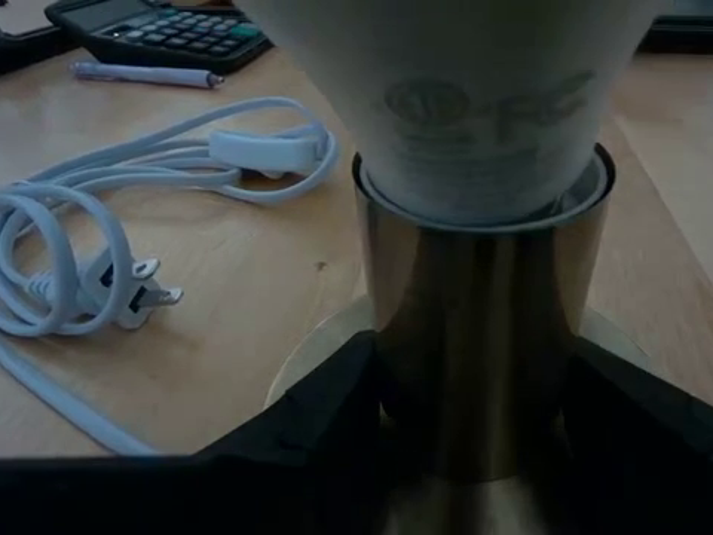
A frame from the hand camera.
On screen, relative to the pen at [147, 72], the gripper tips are lower.
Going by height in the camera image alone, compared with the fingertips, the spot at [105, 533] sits lower.
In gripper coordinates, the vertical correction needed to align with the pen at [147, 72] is 74 mm up.
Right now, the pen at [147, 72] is 375 mm from the gripper tips.
